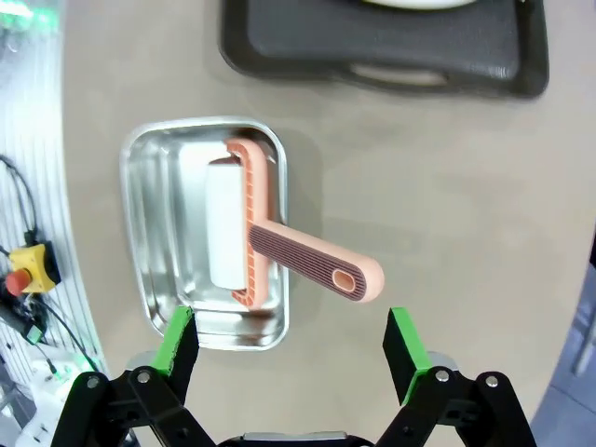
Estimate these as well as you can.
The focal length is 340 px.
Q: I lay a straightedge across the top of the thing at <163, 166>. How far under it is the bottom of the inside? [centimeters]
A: 5.7 centimetres
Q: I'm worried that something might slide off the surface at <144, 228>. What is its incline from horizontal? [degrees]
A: 89°
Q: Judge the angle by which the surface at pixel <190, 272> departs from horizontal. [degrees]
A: 5°
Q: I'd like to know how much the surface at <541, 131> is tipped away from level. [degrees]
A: 0°
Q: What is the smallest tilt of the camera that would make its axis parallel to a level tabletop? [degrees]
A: 75°
